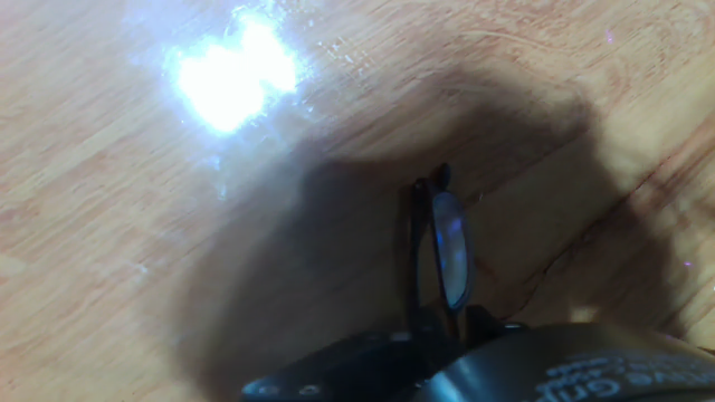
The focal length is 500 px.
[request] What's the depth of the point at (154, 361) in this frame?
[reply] It's roughly 21.3 centimeters from the lens.
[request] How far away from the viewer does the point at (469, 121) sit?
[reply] The point at (469, 121) sits about 21.8 centimeters away.
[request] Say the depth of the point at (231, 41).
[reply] 19.8 centimeters or so.
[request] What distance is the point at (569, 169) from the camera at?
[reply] It's 22.8 centimeters away.
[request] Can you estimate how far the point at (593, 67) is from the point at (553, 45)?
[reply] approx 2.1 centimeters
